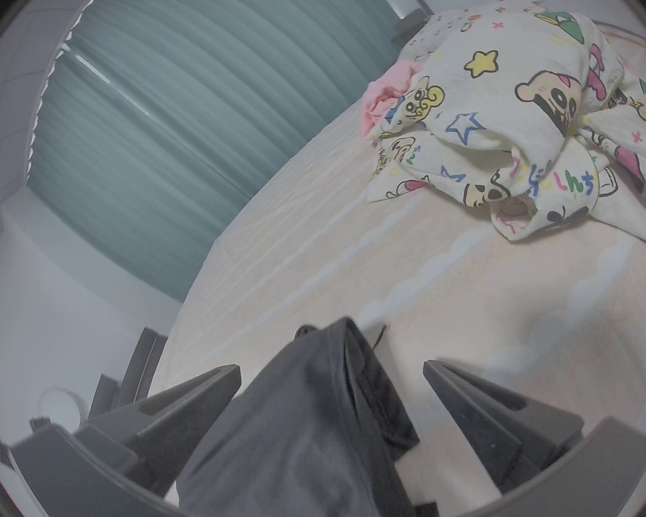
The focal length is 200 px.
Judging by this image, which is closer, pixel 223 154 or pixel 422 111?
pixel 422 111

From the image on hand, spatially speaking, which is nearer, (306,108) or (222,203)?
(306,108)

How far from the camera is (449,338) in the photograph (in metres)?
0.097

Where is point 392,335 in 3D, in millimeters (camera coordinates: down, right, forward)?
(51, 46, 123)

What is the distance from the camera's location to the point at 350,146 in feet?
1.373

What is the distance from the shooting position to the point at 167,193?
1343 millimetres

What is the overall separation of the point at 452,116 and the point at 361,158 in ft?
0.818

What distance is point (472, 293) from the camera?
0.332ft

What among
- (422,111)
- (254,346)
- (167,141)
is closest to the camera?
(422,111)

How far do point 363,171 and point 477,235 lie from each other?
0.219 meters

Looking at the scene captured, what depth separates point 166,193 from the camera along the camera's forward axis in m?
1.342

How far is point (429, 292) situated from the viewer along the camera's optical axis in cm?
12.2

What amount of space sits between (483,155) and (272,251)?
0.329m

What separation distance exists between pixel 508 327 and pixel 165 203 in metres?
1.996

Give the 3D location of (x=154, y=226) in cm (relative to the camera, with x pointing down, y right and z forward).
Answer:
(-30.3, -153.3, 148.8)

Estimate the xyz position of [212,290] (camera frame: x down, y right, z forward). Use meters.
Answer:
(0.090, -0.316, 0.528)

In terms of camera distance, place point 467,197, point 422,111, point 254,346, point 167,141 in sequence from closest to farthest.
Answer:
point 467,197, point 422,111, point 254,346, point 167,141

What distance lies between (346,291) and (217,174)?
155.9 centimetres

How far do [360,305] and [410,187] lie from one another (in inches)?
5.10

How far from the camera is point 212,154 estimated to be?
1.235 meters

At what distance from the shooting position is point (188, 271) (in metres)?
1.847

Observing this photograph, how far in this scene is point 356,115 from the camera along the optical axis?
616 millimetres

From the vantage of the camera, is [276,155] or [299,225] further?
[276,155]
